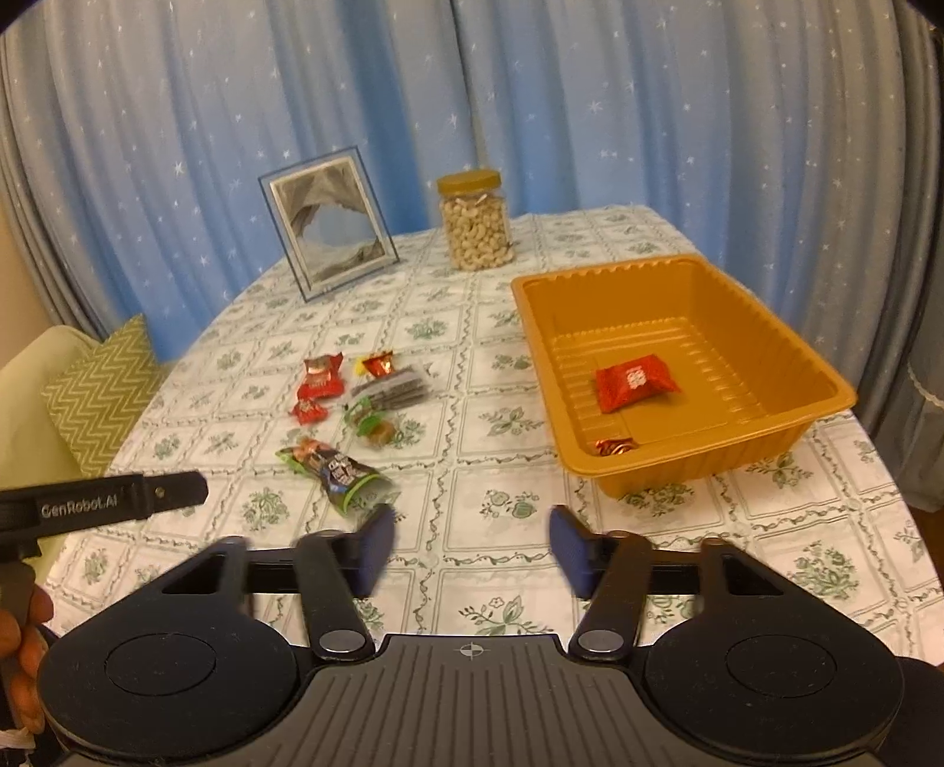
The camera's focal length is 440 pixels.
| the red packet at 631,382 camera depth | 34.0 cm |
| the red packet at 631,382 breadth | 3.4 cm |
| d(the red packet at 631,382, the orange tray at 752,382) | 11.5 cm |
